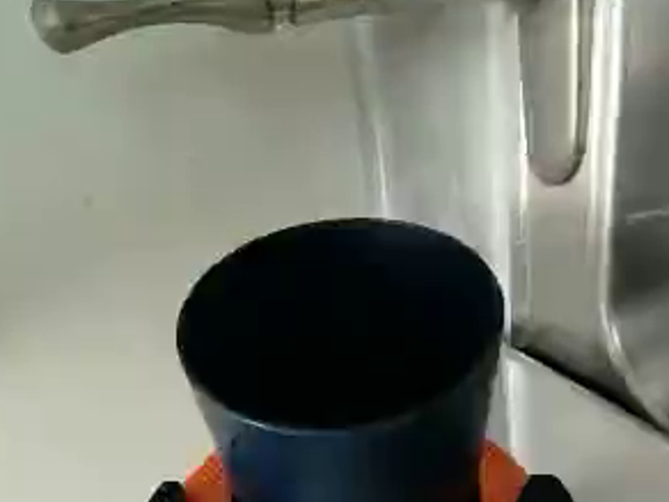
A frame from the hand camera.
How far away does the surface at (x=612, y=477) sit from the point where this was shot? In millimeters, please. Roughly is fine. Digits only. 336
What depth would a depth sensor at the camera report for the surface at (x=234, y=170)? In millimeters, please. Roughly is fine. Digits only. 419
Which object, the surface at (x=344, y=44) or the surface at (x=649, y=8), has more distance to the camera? surface at (x=344, y=44)
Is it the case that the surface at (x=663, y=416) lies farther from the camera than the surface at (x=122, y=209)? no
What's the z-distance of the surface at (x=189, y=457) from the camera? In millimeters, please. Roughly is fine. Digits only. 452
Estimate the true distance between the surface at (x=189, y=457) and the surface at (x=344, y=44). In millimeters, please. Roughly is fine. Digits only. 349
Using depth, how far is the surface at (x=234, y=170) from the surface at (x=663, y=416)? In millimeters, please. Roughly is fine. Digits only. 326
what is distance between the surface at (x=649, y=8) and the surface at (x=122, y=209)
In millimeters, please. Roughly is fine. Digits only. 341
